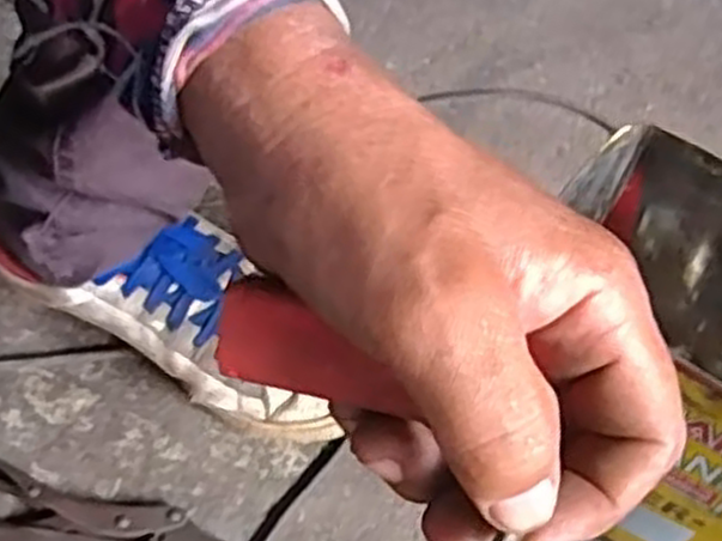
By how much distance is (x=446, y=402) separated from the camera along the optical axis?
0.596 ft

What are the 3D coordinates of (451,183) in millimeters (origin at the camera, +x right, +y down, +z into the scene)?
(20, -19, 198)

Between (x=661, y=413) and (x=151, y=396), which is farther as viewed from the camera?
(x=151, y=396)

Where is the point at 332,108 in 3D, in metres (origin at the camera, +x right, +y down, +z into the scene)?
(-0.006, -0.036, 0.203)

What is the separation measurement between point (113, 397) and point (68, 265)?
128 mm

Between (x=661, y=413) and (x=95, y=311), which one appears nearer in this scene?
(x=661, y=413)

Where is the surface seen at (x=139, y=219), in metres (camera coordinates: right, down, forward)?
(-0.123, -0.029, 0.530)

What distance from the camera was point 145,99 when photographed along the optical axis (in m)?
0.228

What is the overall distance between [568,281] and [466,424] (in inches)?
1.78

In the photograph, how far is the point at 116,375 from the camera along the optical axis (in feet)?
2.131

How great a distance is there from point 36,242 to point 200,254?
94mm

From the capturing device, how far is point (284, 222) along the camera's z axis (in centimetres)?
20.1

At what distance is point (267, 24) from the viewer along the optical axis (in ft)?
0.687

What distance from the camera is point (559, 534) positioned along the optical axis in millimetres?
209

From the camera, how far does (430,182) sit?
19.5 cm

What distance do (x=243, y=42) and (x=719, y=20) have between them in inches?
27.61

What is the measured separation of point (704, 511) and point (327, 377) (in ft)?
1.025

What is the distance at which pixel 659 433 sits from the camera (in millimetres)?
211

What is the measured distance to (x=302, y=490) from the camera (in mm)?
613
